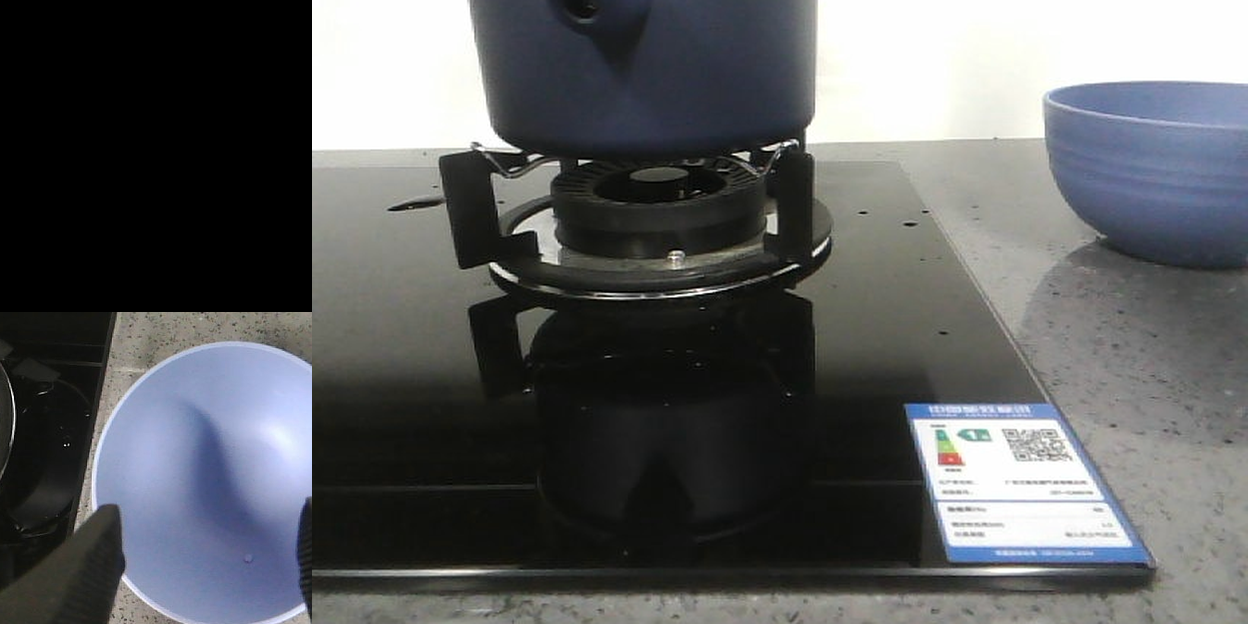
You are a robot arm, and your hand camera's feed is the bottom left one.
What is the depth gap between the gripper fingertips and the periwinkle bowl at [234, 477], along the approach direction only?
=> 0.165 metres
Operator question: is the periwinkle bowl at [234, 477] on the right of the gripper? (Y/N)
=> Y
